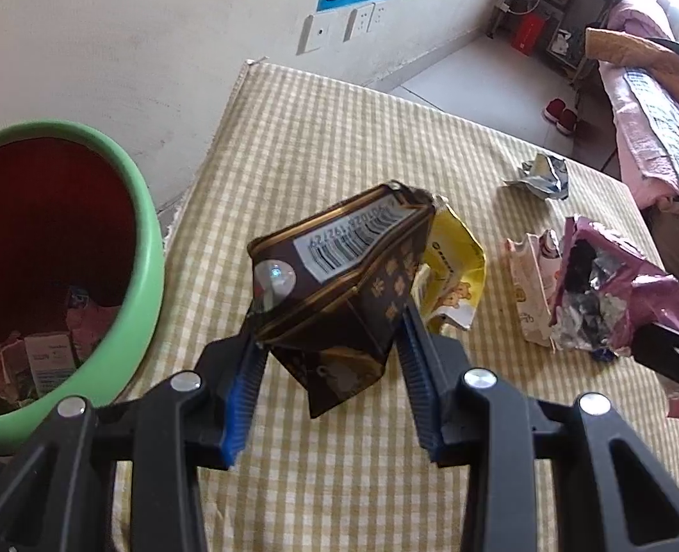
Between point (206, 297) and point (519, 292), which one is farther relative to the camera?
point (519, 292)

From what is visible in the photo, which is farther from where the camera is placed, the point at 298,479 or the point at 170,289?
the point at 170,289

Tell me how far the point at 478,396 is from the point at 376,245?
1.77 inches

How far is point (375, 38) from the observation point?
0.925 meters

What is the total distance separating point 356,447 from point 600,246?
0.162 metres

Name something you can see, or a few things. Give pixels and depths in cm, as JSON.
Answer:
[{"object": "checked-cloth table", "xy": [337, 138], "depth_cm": 34.3}]

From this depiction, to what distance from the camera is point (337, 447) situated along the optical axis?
20.6 cm

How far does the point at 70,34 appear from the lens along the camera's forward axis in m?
0.296

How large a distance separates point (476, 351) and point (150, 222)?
227mm

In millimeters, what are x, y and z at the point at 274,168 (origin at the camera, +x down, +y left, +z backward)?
(-85, 53, -306)

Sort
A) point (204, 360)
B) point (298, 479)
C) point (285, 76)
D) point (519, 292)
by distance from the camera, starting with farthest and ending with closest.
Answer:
point (285, 76) → point (519, 292) → point (298, 479) → point (204, 360)

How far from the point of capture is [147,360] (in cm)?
19.8

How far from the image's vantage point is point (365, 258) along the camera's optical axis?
0.097 m

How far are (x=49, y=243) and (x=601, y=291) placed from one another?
15.82 inches

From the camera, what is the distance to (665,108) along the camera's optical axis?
0.753 m

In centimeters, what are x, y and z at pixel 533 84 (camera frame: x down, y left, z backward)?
(-98.2, -106.3, -175.3)

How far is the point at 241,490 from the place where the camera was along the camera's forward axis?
0.180 metres

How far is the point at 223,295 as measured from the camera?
0.238 meters
